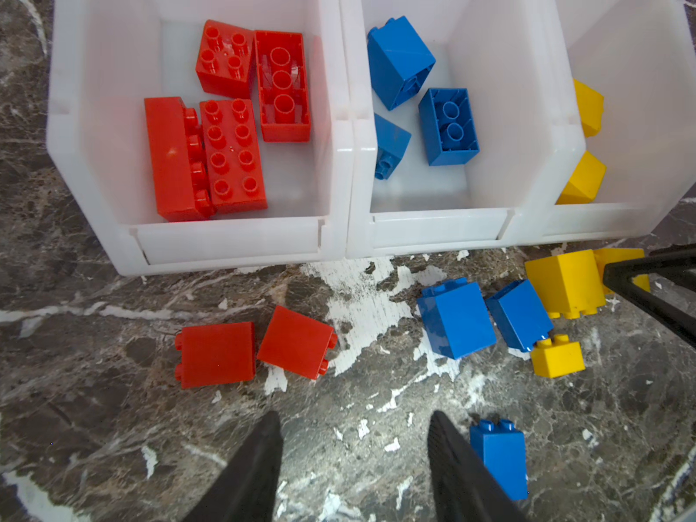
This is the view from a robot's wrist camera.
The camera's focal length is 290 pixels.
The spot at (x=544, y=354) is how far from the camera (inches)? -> about 8.3 inches
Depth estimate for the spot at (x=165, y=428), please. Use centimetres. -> about 17.6 centimetres
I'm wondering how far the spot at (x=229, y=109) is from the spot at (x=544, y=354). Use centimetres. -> about 26.9 centimetres
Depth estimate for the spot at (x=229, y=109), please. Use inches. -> about 7.4 inches
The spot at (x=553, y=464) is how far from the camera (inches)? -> about 8.5 inches
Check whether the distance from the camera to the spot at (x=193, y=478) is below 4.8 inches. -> no
